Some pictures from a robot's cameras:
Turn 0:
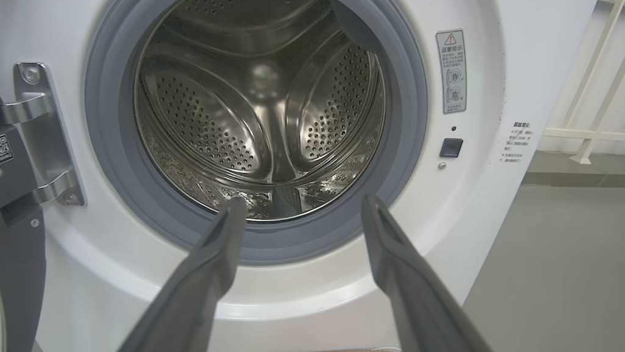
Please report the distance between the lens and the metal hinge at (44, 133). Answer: 259 mm
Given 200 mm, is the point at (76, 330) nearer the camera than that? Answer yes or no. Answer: No
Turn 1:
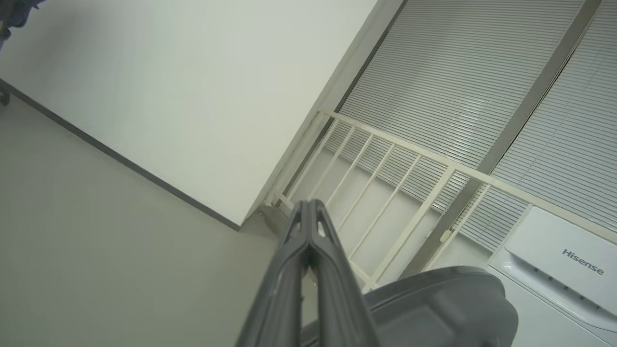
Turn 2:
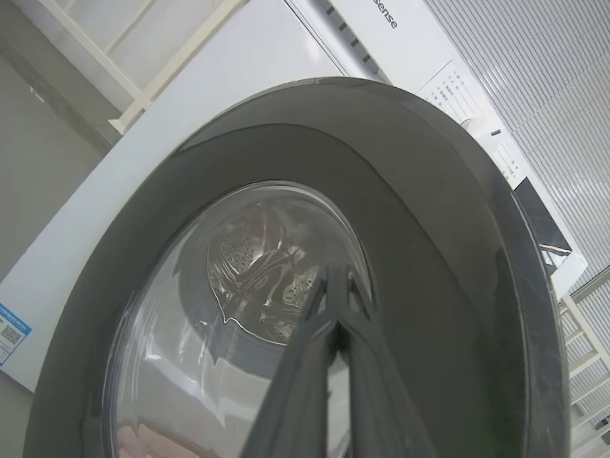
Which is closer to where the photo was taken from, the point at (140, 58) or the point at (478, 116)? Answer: The point at (478, 116)
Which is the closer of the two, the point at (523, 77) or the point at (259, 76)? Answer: The point at (259, 76)
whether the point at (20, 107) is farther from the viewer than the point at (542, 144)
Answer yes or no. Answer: No
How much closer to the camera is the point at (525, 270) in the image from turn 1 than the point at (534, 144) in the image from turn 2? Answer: 957 mm
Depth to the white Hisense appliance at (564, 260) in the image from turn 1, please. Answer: 363 mm
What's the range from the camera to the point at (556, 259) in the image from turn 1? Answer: 369 mm
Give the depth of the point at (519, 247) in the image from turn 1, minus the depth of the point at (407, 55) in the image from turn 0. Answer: 113 mm
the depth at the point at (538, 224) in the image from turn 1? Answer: 399 mm
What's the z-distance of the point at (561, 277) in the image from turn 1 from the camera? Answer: 358 mm
